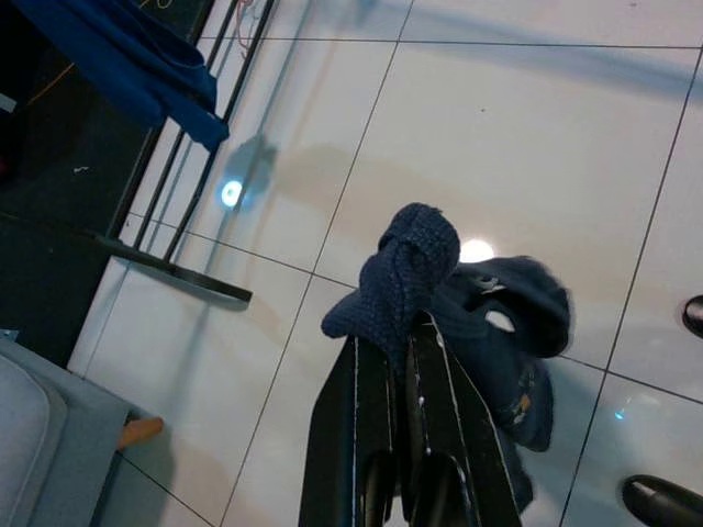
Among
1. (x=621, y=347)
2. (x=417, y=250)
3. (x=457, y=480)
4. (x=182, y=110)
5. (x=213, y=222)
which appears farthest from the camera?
(x=213, y=222)

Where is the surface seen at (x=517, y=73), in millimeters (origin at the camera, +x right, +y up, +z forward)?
(320, 383, 890)

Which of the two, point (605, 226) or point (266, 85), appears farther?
point (266, 85)

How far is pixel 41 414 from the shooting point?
763mm

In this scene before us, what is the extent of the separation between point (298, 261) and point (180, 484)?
0.55 m

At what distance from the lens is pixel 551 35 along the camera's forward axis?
2.889 ft

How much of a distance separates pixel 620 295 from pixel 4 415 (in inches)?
41.03

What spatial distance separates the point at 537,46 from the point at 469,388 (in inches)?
38.93

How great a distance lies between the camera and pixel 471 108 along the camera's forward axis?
91.0 cm

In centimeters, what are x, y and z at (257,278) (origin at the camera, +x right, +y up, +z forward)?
(-22.8, -3.2, 102.5)

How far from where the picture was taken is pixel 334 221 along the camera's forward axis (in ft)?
3.20

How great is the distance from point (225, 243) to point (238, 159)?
0.725 feet

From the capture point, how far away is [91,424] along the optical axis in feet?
2.78

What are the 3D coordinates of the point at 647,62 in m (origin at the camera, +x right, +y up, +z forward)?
(0.521, 0.365, 0.802)

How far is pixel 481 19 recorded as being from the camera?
3.099 feet

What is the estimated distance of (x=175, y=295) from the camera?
1.14 metres

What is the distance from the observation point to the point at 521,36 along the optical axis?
2.966ft

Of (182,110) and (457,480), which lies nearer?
(457,480)

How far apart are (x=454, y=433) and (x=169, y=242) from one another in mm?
1214

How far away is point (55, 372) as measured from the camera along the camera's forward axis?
920 millimetres

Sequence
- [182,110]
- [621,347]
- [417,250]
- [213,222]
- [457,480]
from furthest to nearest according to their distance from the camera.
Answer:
[213,222] → [182,110] → [621,347] → [417,250] → [457,480]

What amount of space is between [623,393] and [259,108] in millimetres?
1001

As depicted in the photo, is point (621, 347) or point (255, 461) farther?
point (255, 461)
